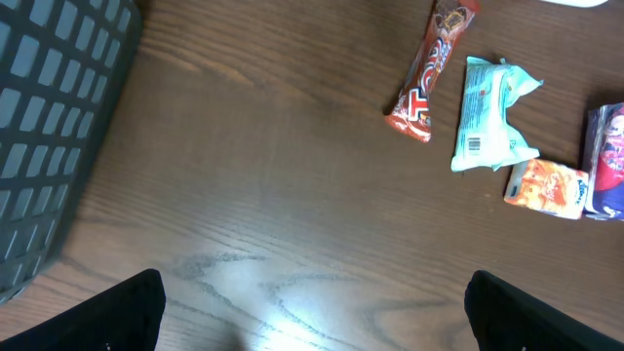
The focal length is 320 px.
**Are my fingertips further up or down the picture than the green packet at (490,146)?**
In the picture, the fingertips appear further down.

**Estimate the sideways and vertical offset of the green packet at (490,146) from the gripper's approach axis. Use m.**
Move 0.18 metres right and 0.04 metres down.

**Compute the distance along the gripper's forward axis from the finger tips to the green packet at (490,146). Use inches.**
9 inches.

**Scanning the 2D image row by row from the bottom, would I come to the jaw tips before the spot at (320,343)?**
No.

